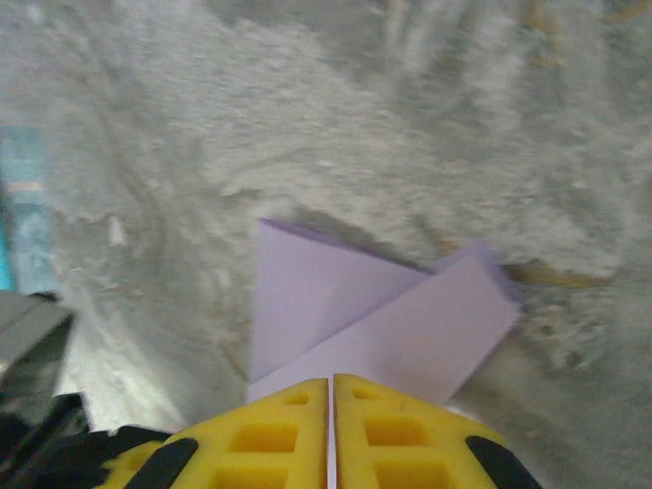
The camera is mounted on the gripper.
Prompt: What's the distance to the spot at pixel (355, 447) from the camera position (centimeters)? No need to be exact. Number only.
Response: 6

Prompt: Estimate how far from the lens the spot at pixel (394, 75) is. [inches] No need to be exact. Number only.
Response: 4

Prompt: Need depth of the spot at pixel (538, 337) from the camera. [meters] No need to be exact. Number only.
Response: 0.08

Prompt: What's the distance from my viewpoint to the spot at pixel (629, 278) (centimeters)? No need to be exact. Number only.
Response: 7

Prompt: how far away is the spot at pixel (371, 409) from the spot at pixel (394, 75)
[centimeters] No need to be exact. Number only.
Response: 7

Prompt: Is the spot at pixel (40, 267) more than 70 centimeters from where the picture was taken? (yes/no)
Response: no

